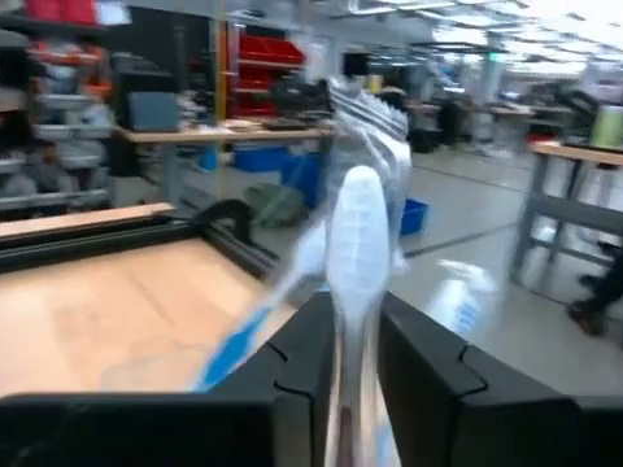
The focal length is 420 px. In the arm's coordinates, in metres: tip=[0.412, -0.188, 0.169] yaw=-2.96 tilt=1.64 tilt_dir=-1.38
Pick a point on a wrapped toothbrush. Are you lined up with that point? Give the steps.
Wrapped toothbrush: at (351, 261)
Where the gripper would land, going straight down: (351, 306)
Offset right in the image ≈ -0.001 m
Offset up in the image ≈ -0.007 m, after correcting for the viewing angle (in raw pixels, the point is above the landing spot)
Image right, in the arm's axes = (cos(yaw), sin(yaw)) = (cos(-2.96), sin(-2.96)) = (-0.984, -0.181)
Image up, in the arm's axes = (-sin(yaw), cos(yaw)) = (0.181, -0.984)
Move = offset right × image right + offset up × image up = -0.001 × (-0.984, -0.181) + (-0.007) × (0.181, -0.984) = (0.000, 0.007) m
Goal = tip + move = (0.412, -0.188) + (0.000, 0.007) = (0.412, -0.181) m
Length of the move = √(0.000² + 0.007²) = 0.007 m
Lined up (within 0.02 m)? 0.007 < 0.02, so yes
